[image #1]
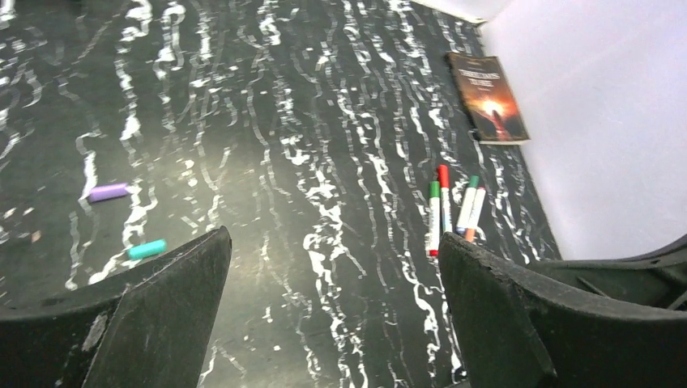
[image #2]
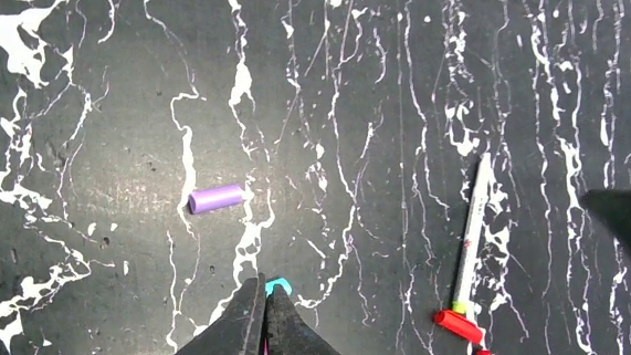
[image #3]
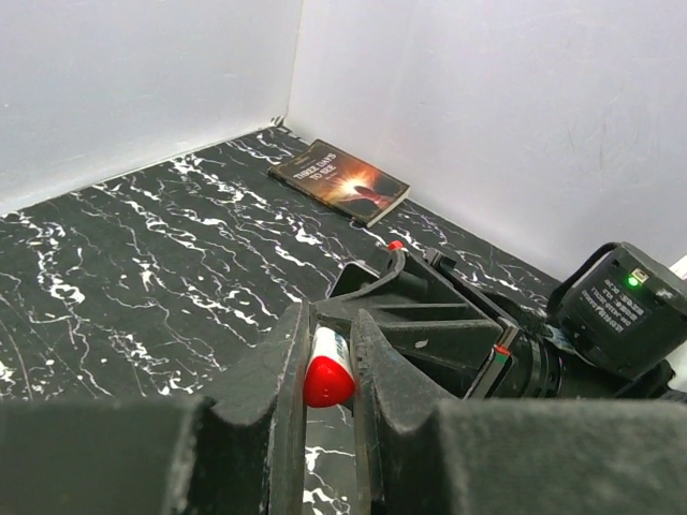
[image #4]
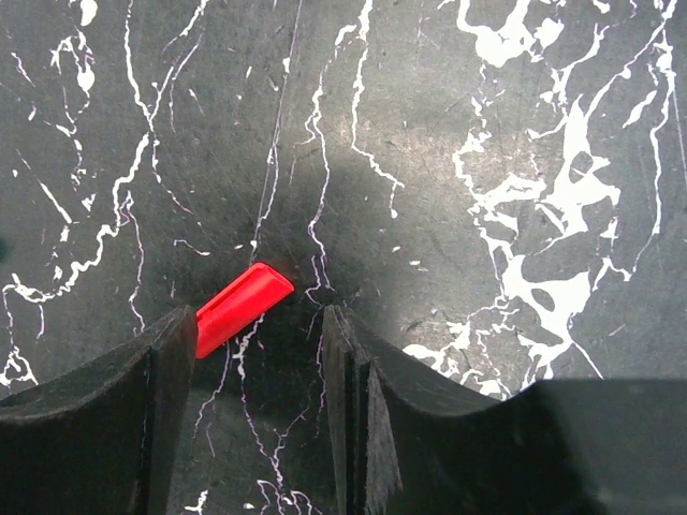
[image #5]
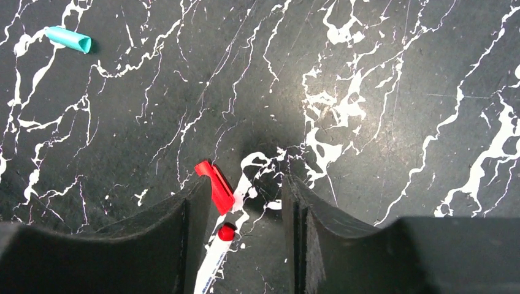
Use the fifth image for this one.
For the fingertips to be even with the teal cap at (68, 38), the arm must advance 0.114m.
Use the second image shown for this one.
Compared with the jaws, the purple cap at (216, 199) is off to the left.
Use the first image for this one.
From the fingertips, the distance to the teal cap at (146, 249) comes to 0.251m.
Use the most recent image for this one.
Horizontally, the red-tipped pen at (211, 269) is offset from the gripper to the left.
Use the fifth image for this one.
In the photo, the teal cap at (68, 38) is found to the left of the gripper.
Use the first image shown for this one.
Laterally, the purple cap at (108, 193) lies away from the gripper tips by 0.216m to the left.
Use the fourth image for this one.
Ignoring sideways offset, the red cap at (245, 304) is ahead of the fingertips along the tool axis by 0.007m.
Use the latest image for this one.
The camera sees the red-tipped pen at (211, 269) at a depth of 0.203m.
